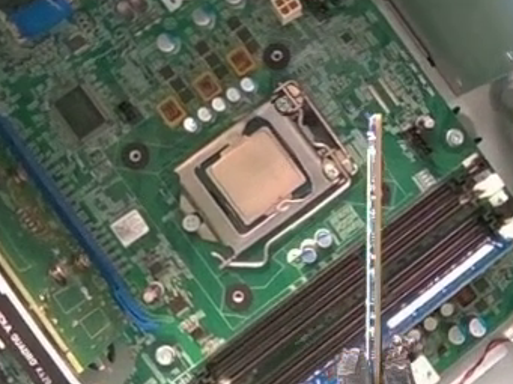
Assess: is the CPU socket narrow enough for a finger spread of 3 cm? No.
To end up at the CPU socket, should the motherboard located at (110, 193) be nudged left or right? right
